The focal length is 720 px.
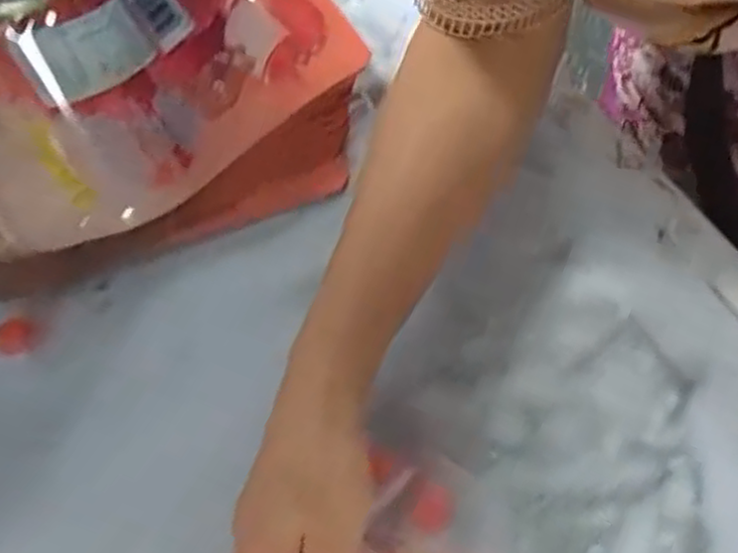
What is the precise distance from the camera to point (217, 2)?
1.438 feet

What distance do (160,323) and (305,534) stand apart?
16.7cm

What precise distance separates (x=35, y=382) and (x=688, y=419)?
360 mm

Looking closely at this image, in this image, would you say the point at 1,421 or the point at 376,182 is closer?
the point at 376,182

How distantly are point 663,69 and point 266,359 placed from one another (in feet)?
1.053

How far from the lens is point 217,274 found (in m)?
0.447

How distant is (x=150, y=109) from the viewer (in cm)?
44.4

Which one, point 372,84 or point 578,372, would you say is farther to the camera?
point 372,84

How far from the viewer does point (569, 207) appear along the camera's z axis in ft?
1.369

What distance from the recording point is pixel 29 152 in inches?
16.33

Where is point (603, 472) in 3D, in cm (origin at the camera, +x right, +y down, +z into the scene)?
(13.1, 10.9, 39.2)

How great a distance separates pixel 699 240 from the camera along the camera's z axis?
399 millimetres

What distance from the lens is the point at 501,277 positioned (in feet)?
1.373

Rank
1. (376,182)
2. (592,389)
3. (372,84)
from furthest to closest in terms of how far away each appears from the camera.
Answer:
(372,84) → (592,389) → (376,182)

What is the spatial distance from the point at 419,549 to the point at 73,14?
0.369 meters

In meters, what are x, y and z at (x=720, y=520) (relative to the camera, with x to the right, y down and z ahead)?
(0.190, 0.133, 0.372)

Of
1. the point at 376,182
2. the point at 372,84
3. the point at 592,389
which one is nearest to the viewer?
the point at 376,182

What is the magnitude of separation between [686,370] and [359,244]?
20.0 cm

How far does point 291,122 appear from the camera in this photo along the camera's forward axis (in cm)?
42.1

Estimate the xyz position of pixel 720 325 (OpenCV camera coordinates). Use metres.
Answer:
(0.203, 0.029, 0.389)

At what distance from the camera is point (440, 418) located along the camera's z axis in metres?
0.410

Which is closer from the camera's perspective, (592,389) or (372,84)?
(592,389)

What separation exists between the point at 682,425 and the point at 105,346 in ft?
1.073
